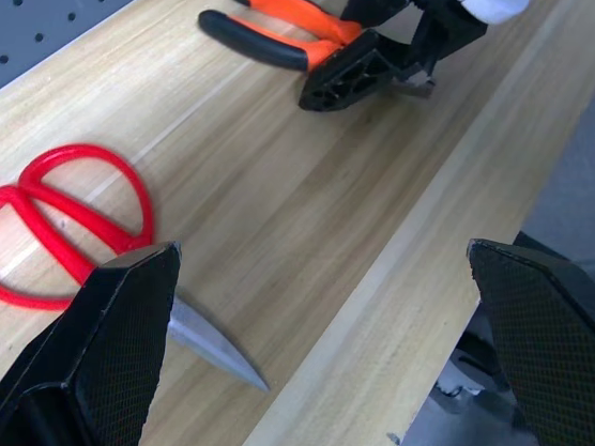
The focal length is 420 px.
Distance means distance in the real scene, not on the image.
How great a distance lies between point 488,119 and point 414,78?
7.9 centimetres

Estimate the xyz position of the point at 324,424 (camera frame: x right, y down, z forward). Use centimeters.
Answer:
(1.2, 9.1, 19.1)

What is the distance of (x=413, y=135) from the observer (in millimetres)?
263

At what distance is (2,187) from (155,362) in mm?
186

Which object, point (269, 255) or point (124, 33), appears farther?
point (124, 33)

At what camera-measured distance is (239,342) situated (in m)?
0.203

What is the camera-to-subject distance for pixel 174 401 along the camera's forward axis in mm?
189

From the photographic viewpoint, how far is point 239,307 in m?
0.210

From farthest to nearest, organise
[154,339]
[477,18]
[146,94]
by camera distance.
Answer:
1. [146,94]
2. [477,18]
3. [154,339]

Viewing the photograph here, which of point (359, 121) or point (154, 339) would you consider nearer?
point (154, 339)

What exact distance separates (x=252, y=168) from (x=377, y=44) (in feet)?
0.307

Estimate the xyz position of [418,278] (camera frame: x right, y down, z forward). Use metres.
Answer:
(0.064, 0.029, 0.224)

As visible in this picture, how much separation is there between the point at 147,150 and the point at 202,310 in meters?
0.101

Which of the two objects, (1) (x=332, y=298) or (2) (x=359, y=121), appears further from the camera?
(2) (x=359, y=121)

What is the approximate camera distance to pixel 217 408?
19.0 cm

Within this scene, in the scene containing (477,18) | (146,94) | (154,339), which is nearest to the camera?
(154,339)

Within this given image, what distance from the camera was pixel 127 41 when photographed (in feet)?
0.917

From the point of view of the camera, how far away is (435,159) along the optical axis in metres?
0.257

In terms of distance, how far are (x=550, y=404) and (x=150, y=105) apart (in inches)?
9.85

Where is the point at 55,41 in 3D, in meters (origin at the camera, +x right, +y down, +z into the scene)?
(-0.158, -0.119, 0.268)

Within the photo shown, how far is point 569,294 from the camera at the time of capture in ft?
0.232

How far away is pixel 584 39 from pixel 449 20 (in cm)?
18.6

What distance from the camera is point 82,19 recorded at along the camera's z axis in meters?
0.274
